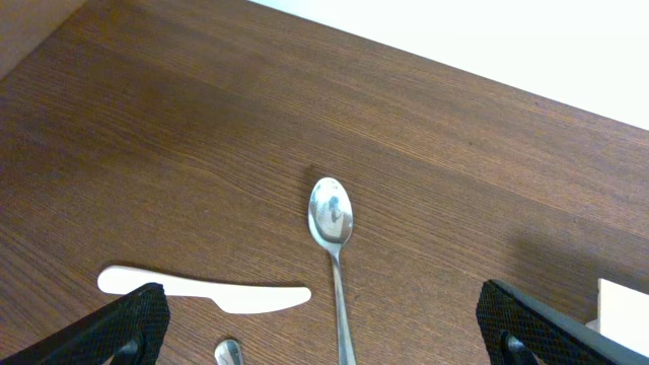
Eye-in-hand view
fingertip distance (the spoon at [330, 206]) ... 8 inches
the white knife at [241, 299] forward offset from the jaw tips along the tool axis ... 5 inches
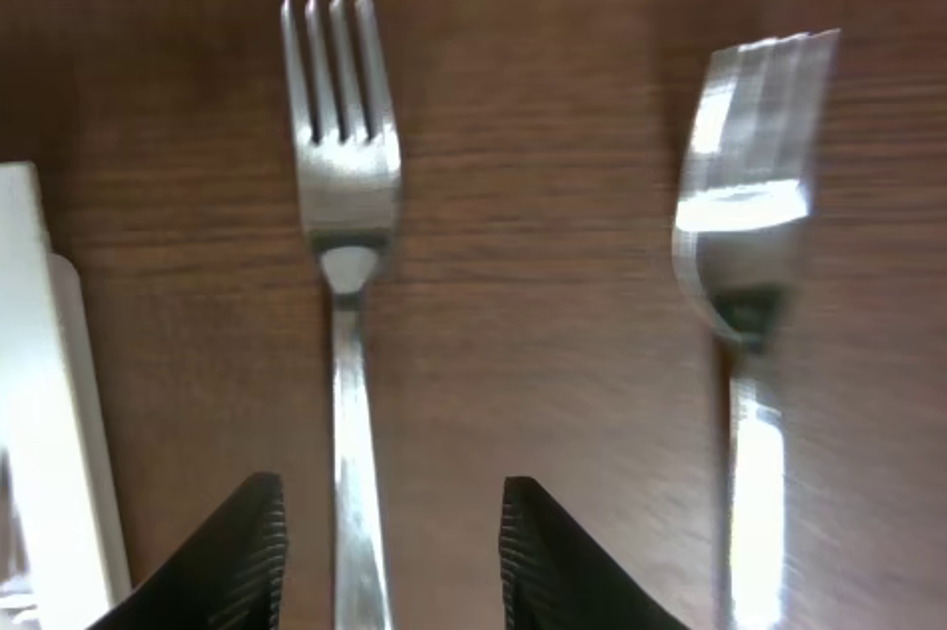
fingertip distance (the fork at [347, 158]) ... 4 inches
